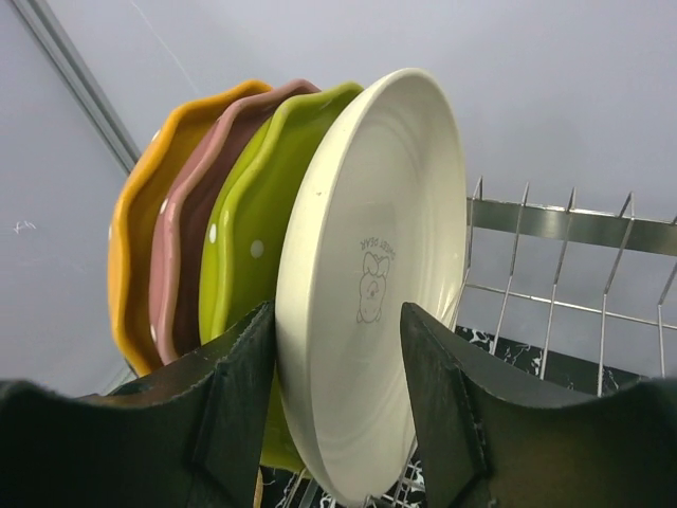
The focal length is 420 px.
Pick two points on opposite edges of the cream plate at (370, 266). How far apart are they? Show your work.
Real span: about 18.0 cm
Edges: (318, 480), (420, 70)
Span in pixels = sqrt((420 - 318)^2 + (480 - 70)^2) = 422 px
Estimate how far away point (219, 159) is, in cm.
16.3
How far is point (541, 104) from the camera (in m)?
0.35
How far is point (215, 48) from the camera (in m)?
0.45
